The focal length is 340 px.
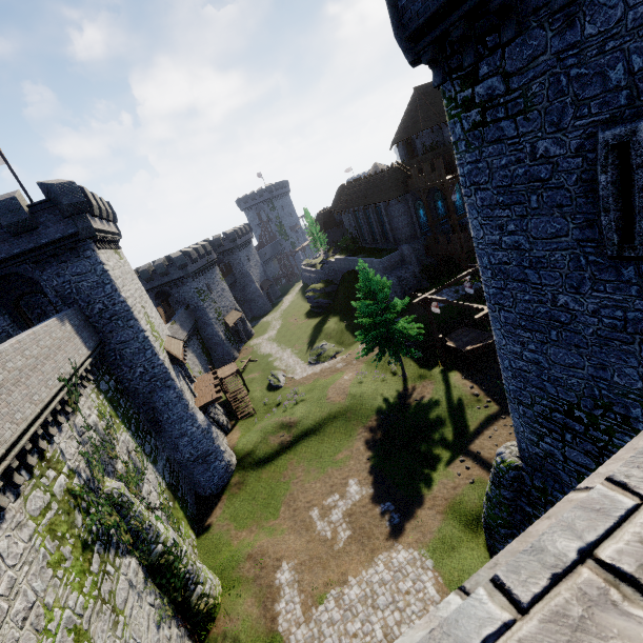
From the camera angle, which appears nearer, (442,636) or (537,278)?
(442,636)

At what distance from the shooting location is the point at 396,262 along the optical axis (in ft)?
136

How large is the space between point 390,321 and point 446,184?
17.6 meters

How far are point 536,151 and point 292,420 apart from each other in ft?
86.8

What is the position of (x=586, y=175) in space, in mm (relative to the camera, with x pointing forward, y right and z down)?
(6665, 5210, -2880)

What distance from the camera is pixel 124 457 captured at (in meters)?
18.2

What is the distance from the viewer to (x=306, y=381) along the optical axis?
36.8 metres

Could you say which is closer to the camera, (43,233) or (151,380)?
(43,233)

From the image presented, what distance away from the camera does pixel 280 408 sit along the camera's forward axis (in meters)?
32.8

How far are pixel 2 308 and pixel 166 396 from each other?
11020 millimetres

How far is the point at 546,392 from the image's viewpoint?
33.5 ft

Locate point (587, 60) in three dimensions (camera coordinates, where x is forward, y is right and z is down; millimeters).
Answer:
(5843, 4599, -4515)

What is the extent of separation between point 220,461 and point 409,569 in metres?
15.7

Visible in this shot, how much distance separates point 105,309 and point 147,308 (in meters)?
6.08

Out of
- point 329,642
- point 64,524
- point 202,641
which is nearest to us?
point 64,524

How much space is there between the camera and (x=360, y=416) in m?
27.5

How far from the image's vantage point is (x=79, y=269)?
20.6 meters

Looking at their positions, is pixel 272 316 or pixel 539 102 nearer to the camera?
pixel 539 102

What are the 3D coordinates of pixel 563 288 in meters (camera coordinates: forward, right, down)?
(8.20, 5.84, -0.79)

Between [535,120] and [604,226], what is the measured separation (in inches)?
102

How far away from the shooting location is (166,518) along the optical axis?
63.7 ft

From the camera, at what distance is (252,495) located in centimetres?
2459

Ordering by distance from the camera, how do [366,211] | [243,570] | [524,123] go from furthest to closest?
[366,211]
[243,570]
[524,123]
